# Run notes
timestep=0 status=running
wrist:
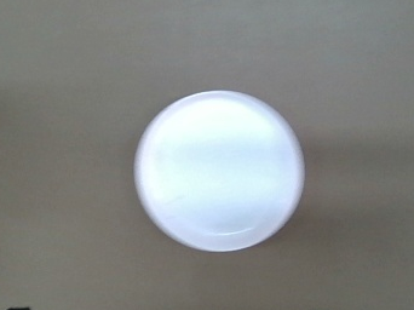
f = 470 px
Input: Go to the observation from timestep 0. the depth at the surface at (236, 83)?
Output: 52.4 cm
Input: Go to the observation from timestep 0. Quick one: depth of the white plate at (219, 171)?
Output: 54.1 cm
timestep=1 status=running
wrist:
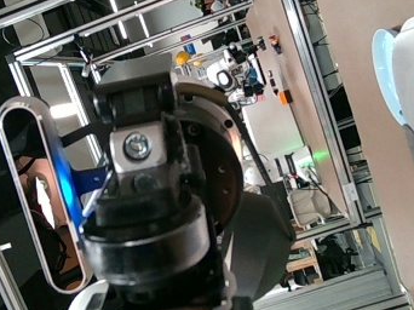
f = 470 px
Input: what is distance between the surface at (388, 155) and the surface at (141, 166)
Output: 105.3 cm
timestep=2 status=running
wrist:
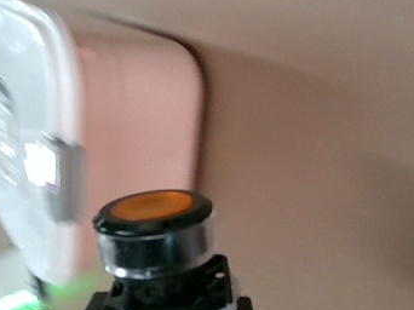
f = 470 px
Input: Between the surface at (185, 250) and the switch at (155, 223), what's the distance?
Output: 1.1 cm
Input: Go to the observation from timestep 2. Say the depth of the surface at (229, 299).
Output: 13.6 cm
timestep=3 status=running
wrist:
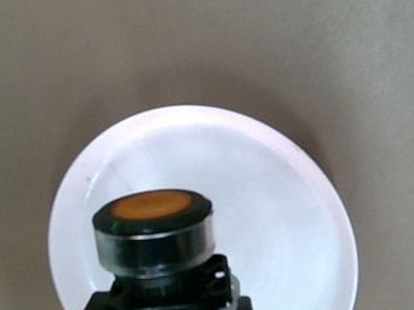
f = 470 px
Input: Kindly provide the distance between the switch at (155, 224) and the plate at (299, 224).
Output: 15.8 cm
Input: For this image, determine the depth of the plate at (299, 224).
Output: 26.9 cm
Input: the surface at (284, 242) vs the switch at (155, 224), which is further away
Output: the surface at (284, 242)
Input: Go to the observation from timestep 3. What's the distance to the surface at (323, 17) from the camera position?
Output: 25.2 cm
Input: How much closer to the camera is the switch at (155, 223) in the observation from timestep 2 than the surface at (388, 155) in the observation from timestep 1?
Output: 96.0 cm
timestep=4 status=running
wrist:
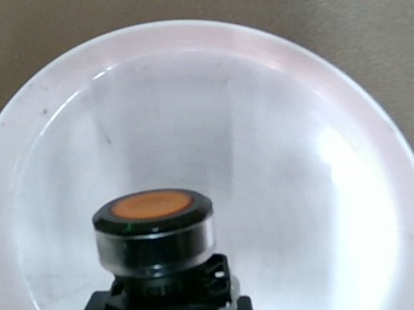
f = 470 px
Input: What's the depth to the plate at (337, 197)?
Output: 18.2 cm
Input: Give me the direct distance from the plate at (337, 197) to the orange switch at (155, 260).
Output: 8.6 cm
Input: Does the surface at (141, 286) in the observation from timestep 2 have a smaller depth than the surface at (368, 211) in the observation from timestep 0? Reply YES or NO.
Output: YES
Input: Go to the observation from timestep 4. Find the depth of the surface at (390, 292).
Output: 18.3 cm
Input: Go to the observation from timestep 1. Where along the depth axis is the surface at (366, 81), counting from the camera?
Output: 107.4 cm
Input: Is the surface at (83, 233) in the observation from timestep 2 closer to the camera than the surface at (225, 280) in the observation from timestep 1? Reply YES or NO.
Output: NO
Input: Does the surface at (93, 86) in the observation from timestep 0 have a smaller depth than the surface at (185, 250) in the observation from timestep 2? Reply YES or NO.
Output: NO
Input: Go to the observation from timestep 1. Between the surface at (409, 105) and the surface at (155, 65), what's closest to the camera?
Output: the surface at (155, 65)
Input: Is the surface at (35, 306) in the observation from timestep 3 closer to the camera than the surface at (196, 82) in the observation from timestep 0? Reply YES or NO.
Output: YES
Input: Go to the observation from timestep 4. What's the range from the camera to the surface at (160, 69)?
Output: 17.8 cm
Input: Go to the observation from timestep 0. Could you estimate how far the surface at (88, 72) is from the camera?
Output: 54.6 cm
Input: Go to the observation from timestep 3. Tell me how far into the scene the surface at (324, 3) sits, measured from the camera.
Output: 25.0 cm
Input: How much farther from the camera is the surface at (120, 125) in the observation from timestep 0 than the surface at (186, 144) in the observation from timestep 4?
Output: 36.7 cm
